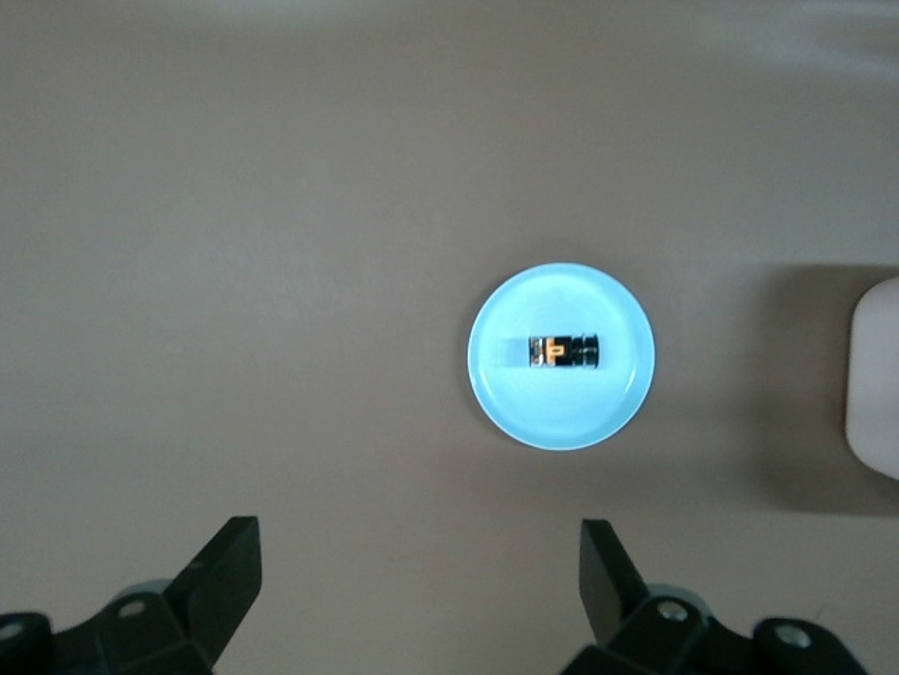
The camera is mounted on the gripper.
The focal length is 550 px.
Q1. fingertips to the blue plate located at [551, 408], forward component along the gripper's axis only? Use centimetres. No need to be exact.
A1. 39 cm.

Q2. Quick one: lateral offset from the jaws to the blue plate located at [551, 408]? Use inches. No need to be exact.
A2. Right 4 in.

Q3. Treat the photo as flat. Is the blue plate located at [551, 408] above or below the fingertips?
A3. Above.

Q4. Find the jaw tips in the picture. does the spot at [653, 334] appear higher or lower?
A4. Higher.

